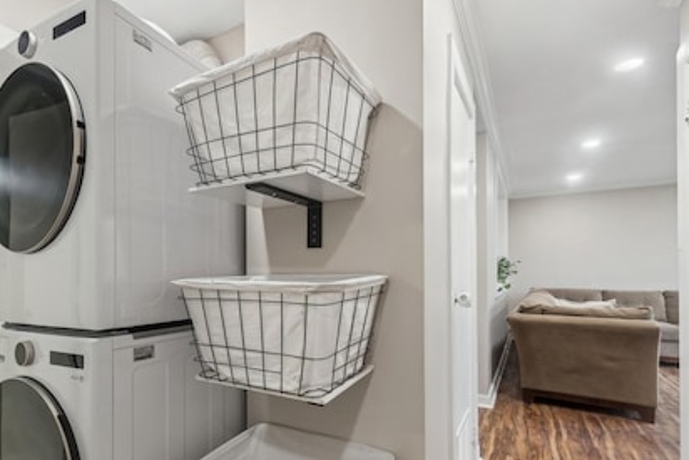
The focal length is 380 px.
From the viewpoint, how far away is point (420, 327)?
1140 mm

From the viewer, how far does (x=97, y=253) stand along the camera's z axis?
2.97 ft

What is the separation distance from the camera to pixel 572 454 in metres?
2.39

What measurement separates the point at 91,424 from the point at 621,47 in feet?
10.3

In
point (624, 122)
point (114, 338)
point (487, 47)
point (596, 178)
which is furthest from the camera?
point (596, 178)

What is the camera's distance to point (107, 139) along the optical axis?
96cm

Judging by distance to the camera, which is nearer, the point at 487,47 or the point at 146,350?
the point at 146,350

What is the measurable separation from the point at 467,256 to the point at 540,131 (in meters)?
2.26

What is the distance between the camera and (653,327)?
3064 millimetres

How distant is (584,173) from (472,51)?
4.11 metres

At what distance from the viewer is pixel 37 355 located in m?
0.95

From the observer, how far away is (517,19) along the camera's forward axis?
2.19 metres

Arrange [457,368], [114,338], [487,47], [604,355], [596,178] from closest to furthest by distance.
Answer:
[114,338] → [457,368] → [487,47] → [604,355] → [596,178]

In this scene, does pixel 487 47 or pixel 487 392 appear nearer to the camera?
pixel 487 47

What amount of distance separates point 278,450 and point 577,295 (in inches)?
253

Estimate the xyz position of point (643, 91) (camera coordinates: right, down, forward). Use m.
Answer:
(2.12, -0.95, 3.15)

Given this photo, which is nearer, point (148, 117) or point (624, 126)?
point (148, 117)

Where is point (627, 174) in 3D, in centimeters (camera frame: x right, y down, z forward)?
(381, -67, 578)

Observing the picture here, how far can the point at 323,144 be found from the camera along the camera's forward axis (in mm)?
998

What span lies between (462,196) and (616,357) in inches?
87.7

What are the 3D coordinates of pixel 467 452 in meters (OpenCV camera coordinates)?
(0.66, 1.24, 2.02)

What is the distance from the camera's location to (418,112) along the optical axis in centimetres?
123

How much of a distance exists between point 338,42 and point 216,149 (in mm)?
598
